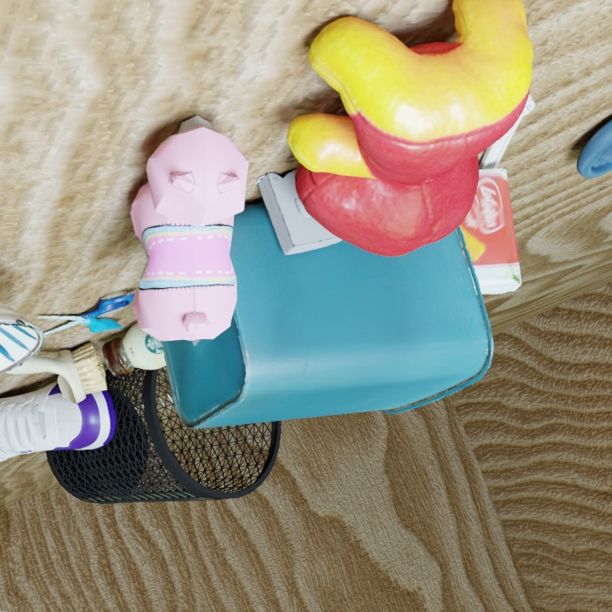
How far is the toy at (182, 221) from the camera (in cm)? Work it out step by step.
Edge pixels: (196, 127), (178, 341)
Real span ≈ 13.4 cm
Span in the image = √((196 − 178)² + (341 − 127)²) = 215 px
Focal length ≈ 780 px
Depth = focal length × real span / span in the image = 780 × 13.4 / 215 = 48.6 cm
